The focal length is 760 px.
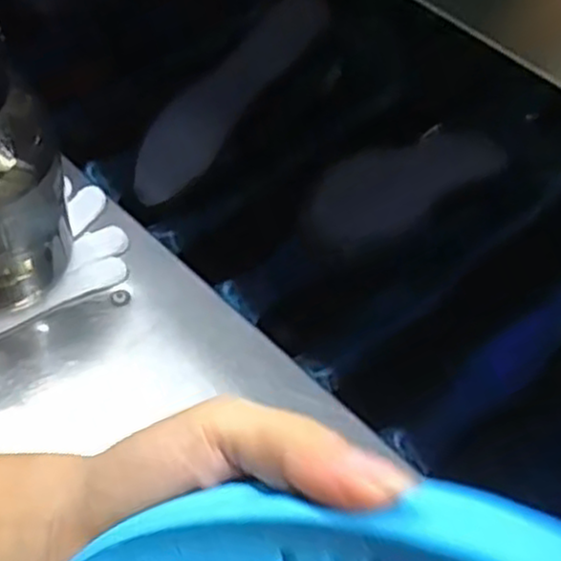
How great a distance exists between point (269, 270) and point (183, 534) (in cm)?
55.2

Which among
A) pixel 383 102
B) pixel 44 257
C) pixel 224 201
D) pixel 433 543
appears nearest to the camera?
pixel 433 543

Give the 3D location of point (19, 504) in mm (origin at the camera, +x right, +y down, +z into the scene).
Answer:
(-76, 66, 212)

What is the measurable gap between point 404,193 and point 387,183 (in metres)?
0.016

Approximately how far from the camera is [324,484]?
17.6cm

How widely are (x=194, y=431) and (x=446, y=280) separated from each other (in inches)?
20.85

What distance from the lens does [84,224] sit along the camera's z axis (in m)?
0.644

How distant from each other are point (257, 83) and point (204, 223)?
0.461 ft

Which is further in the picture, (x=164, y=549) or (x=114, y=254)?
(x=114, y=254)

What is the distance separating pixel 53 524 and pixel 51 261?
0.452m

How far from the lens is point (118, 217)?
0.661m

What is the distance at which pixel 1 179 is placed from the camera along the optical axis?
553mm

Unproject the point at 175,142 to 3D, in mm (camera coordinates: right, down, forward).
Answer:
(-101, -130, 736)

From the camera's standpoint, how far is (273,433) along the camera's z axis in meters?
0.188

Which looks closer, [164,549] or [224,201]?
[164,549]

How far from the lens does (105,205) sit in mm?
661

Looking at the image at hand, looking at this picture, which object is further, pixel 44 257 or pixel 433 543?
pixel 44 257

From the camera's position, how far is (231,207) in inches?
28.73

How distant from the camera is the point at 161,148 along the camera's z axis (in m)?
0.740

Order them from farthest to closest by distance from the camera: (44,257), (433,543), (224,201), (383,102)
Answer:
(383,102) > (224,201) > (44,257) > (433,543)

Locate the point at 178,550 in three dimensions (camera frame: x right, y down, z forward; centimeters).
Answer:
(-2.5, 6.8, 18.5)

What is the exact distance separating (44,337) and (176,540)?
44.1 centimetres

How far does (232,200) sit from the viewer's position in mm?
731
